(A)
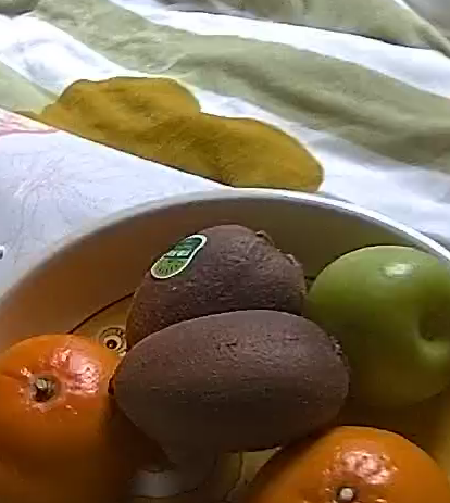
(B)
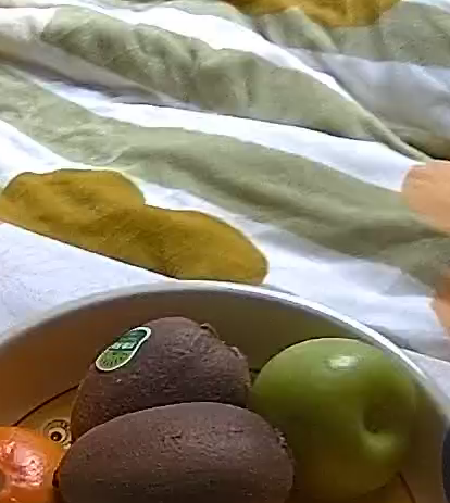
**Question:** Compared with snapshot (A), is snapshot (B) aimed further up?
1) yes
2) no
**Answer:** 1

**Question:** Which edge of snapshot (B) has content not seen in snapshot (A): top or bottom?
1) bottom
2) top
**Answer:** 2

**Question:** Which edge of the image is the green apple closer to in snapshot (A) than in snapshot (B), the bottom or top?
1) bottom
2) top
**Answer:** 2

